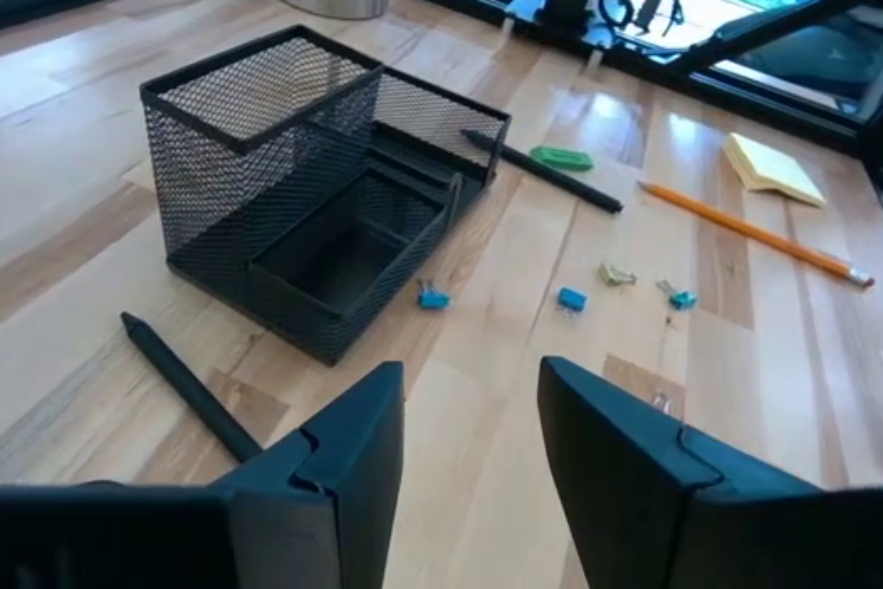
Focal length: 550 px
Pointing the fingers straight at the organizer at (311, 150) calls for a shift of 6 centimeters to the left and 3 centimeters up.
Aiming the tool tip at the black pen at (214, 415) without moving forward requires 10 centimeters to the left and 7 centimeters down.
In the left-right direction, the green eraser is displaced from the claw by 10 centimeters to the right.
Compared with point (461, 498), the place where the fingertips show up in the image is higher.
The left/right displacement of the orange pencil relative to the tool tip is 29 centimeters to the right.
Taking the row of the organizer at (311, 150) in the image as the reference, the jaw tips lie below it.
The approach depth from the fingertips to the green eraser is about 35 centimeters.
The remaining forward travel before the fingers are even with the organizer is 16 centimeters.
